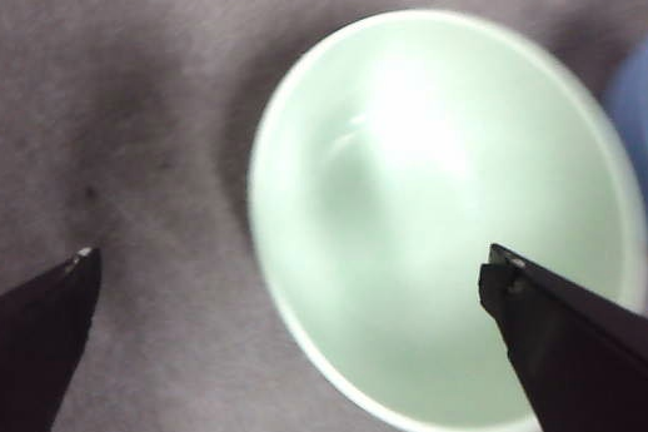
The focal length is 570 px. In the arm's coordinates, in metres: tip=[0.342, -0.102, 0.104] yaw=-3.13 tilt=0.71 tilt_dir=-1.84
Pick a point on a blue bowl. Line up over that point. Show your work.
Blue bowl: at (642, 100)
Spot straight below the gripper: (263, 282)
Error right in the picture ~ 0.153 m
Error up in the picture ~ 0.073 m
Picture right, in the arm's axes = (cos(yaw), sin(yaw)) = (cos(-3.13), sin(-3.13)) = (-1.000, -0.012)
Picture up, in the arm's axes = (-sin(yaw), cos(yaw)) = (0.012, -1.000)
Move = error right * picture right + error up * picture up = 0.153 * (-1.000, -0.012) + 0.073 * (0.012, -1.000) = (-0.152, -0.075) m
Target = tip + move = (0.342, -0.102) + (-0.152, -0.075) = (0.190, -0.177) m
Distance to move = sqrt((-0.152)**2 + (-0.075)**2) = 0.169 m
Already lined up (within 0.02 m)? 0.169 >= 0.02, so no
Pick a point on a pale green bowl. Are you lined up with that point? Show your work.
Pale green bowl: at (425, 138)
Spot straight below the gripper: (263, 282)
Error right in the picture ~ 0.078 m
Error up in the picture ~ 0.065 m
Picture right, in the arm's axes = (cos(yaw), sin(yaw)) = (cos(-3.13), sin(-3.13)) = (-1.000, -0.012)
Picture up, in the arm's axes = (-sin(yaw), cos(yaw)) = (0.012, -1.000)
Move = error right * picture right + error up * picture up = 0.078 * (-1.000, -0.012) + 0.065 * (0.012, -1.000) = (-0.077, -0.066) m
Target = tip + move = (0.342, -0.102) + (-0.077, -0.066) = (0.265, -0.168) m
Distance to move = sqrt((-0.077)**2 + (-0.066)**2) = 0.101 m
Lined up (within 0.02 m)? 0.101 >= 0.02, so no
